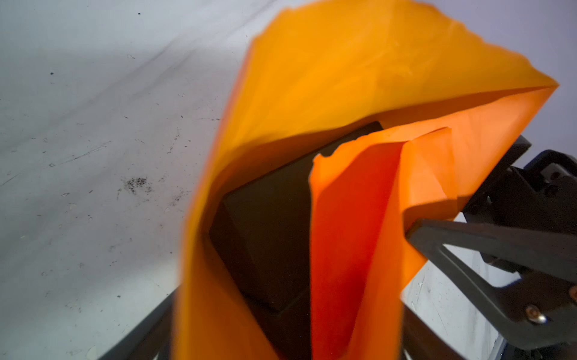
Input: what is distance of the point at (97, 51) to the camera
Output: roughly 20.9cm
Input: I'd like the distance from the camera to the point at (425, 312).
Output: roughly 27.8cm
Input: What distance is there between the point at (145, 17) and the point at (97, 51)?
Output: roughly 7.0cm
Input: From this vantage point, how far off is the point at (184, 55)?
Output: roughly 24.7cm
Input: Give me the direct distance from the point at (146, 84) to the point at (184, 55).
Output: roughly 6.0cm
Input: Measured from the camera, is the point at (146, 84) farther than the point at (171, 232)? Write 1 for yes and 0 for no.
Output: 1
